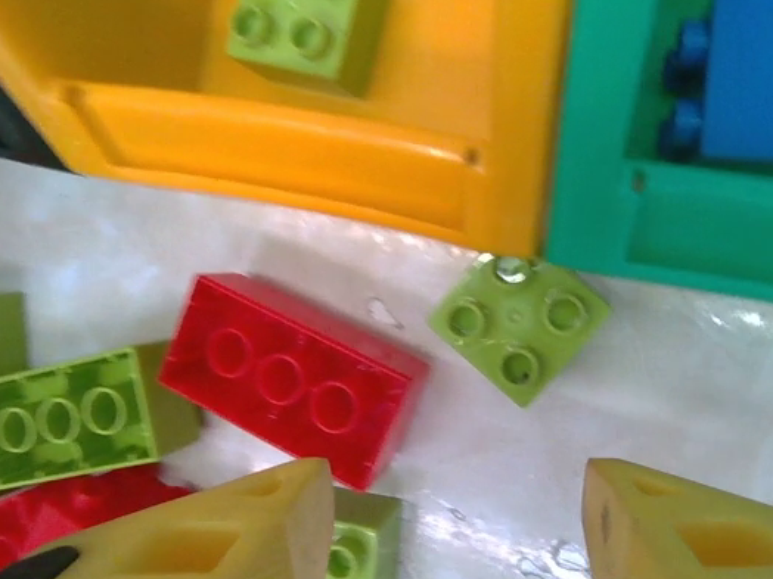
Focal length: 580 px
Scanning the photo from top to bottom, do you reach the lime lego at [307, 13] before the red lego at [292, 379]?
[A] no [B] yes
[B]
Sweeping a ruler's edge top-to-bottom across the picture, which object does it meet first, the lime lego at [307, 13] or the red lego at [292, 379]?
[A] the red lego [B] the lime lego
[B]
